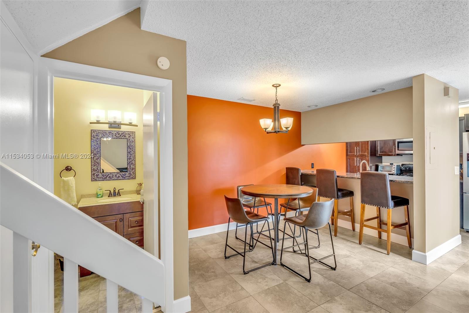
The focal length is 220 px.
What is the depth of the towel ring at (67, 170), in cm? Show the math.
Edges: (59, 172), (76, 172)
True size ≈ 21.9 cm
Size in the image = 76 - 59 = 17 px
Distance from the camera = focal length × true size / size in the image = 220 × 21.9 / 17 = 283.4 cm
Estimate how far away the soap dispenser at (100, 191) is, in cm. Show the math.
Edges: (99, 183), (98, 198)
True size ≈ 20.4 cm
Size in the image = √((99 - 98)² + (198 - 183)²) = 15 px
Distance from the camera = focal length × true size / size in the image = 220 × 20.4 / 15 = 299.2 cm
